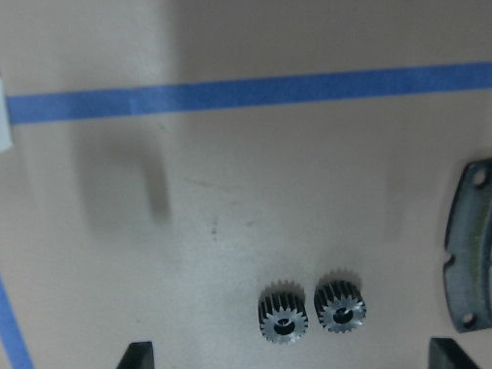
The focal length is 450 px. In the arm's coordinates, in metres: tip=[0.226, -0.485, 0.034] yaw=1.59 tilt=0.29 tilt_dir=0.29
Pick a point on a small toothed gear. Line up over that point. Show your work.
Small toothed gear: pixel (340, 305)
Going straight down, the gripper lands at: (273, 280)
Error right in the picture: about 0.028 m
Error up in the picture: about -0.009 m
Picture right, in the arm's axes = (cos(yaw), sin(yaw)) = (cos(1.59), sin(1.59)) = (-0.019, 1.000)
Picture up, in the arm's axes = (-sin(yaw), cos(yaw)) = (-1.000, -0.019)
Move = error right * picture right + error up * picture up = 0.028 * (-0.019, 1.000) + (-0.009) * (-1.000, -0.019) = (0.008, 0.028) m
Target = tip + move = (0.226, -0.485) + (0.008, 0.028) = (0.234, -0.457) m
Distance to move = sqrt(0.008^2 + 0.028^2) = 0.029 m
Lined up before the move (within 0.02 m)? 0.029 >= 0.02, so no
